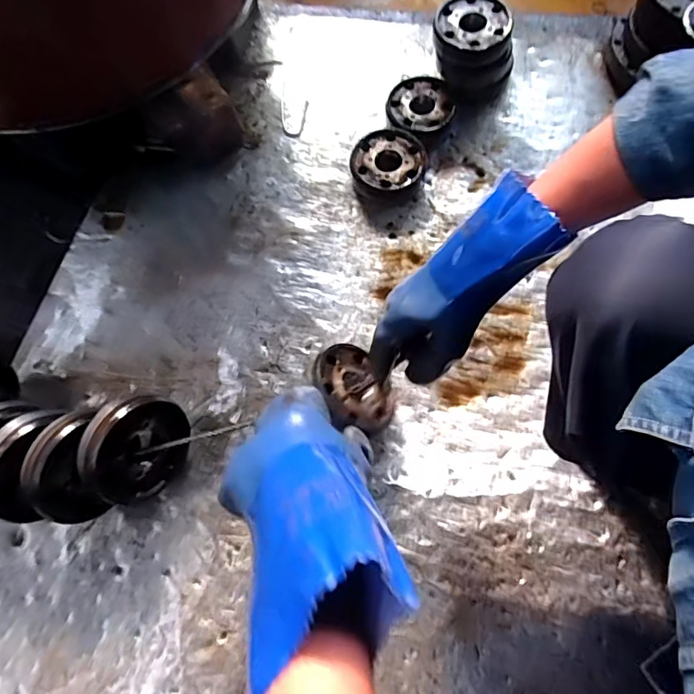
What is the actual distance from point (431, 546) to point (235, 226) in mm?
511

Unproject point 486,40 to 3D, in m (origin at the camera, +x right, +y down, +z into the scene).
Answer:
(0.206, -0.450, 0.668)

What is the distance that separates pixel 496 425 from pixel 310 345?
272 millimetres

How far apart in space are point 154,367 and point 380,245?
0.368 m

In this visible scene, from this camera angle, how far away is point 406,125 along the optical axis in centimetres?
75.4

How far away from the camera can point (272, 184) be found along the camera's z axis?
77.9 centimetres

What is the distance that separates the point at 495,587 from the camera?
2.062 feet

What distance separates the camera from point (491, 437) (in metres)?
0.684

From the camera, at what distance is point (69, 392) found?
73.1cm

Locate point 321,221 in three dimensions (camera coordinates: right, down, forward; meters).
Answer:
(-0.038, -0.200, 0.770)

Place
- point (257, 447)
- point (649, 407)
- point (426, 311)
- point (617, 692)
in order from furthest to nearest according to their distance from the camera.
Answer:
1. point (617, 692)
2. point (426, 311)
3. point (257, 447)
4. point (649, 407)

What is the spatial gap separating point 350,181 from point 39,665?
0.714m

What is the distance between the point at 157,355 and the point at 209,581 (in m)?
0.289

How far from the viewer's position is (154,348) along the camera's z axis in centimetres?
73.4

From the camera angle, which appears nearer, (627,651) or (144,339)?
(627,651)

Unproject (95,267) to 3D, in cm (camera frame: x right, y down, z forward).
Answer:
(-37.6, -12.6, 77.0)

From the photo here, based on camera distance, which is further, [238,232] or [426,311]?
[238,232]

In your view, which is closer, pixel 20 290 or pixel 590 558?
pixel 590 558

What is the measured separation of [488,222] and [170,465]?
1.611ft

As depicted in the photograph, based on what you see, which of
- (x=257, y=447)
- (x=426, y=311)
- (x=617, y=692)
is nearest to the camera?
(x=257, y=447)

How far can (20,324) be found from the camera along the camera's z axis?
0.765 metres

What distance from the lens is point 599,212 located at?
0.383 meters

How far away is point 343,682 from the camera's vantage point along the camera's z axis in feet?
0.871
